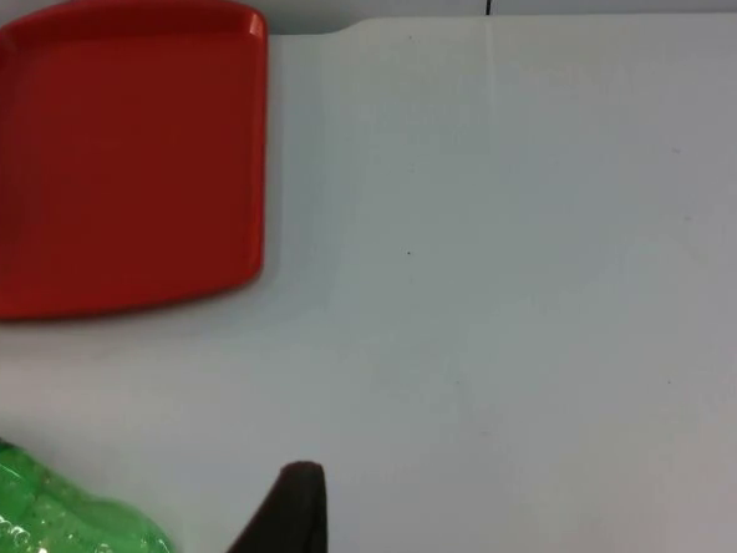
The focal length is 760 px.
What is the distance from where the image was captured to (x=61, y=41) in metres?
0.722

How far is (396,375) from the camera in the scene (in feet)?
1.514

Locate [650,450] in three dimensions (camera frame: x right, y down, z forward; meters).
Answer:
(0.157, 0.097, 0.424)

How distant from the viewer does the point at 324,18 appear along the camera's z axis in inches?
29.43

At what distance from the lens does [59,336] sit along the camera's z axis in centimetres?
49.0

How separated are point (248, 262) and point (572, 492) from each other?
252mm

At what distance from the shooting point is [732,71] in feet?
2.168

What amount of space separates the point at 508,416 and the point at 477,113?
0.289 meters

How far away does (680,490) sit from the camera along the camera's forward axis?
40.7 cm

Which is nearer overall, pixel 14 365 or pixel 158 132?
pixel 14 365

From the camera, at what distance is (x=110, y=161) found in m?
0.603

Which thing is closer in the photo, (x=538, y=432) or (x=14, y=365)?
(x=538, y=432)

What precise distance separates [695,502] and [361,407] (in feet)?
0.612

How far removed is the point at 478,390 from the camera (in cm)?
45.2

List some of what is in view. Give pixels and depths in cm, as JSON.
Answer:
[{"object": "tray", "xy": [110, 147], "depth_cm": 61.4}]

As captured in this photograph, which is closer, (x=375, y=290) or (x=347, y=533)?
(x=347, y=533)

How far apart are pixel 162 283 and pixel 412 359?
0.178 meters

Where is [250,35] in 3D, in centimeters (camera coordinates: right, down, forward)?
(-10.9, -22.2, 71.3)
